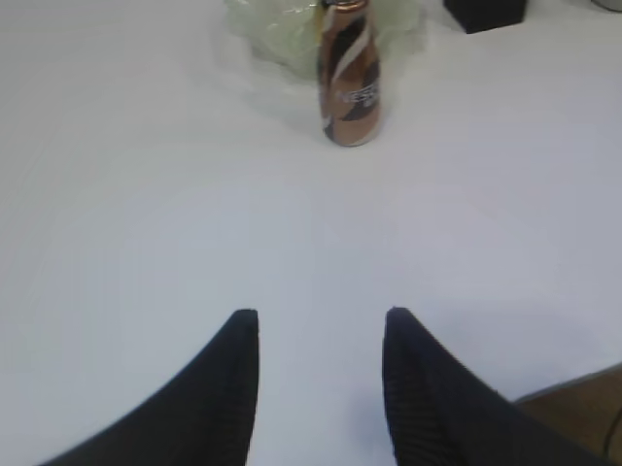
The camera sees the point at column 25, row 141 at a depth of 51.5 cm.
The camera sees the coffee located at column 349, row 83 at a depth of 40.9 cm.
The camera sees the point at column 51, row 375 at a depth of 35.6 cm.
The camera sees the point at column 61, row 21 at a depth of 65.7 cm.
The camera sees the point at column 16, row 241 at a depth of 43.5 cm.
